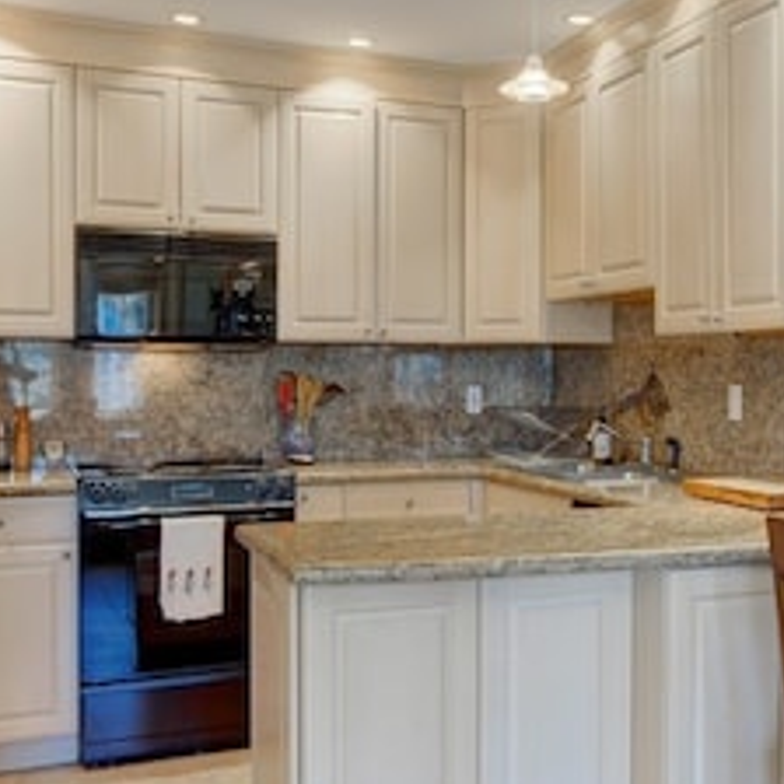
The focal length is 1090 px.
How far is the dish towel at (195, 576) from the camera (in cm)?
365.6
